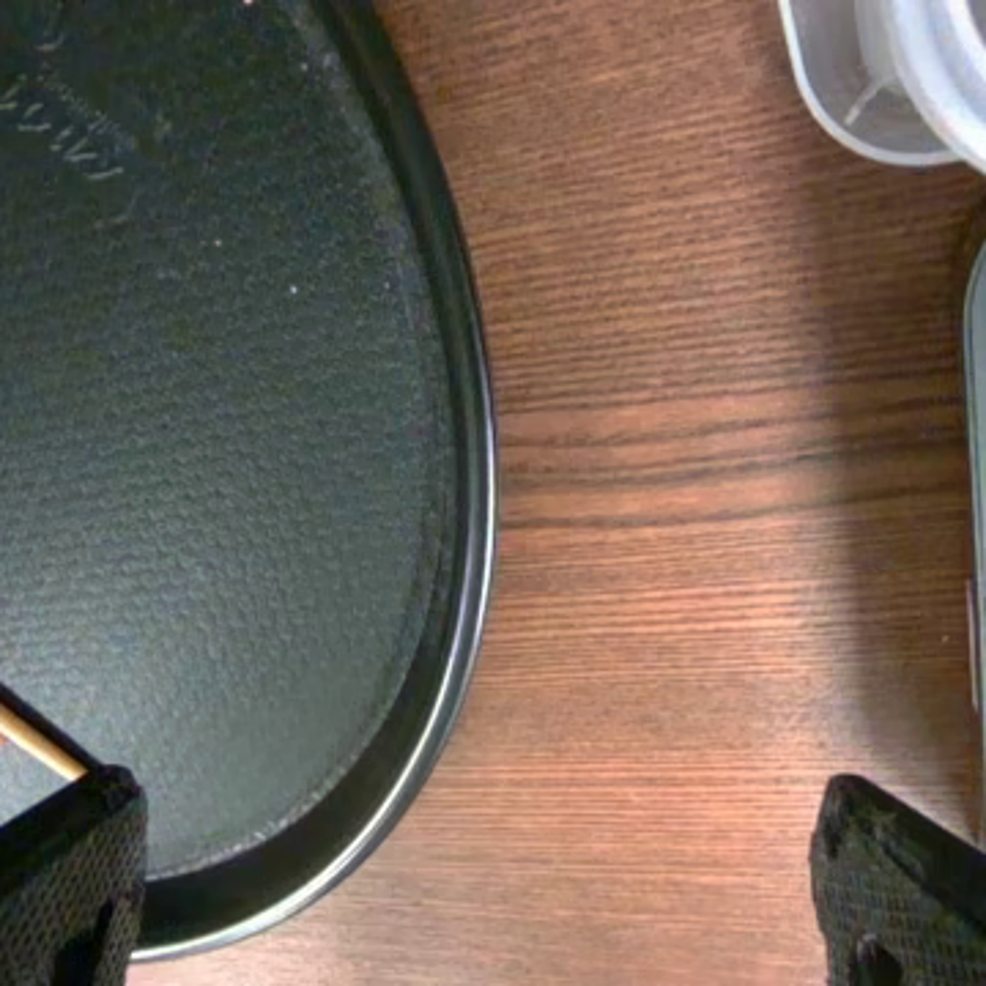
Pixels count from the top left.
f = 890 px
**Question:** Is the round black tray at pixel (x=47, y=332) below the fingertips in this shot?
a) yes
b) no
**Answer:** b

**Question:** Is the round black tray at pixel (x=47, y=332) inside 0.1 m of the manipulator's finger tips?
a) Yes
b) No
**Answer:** b

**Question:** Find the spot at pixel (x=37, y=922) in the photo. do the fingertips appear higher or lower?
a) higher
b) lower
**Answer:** a

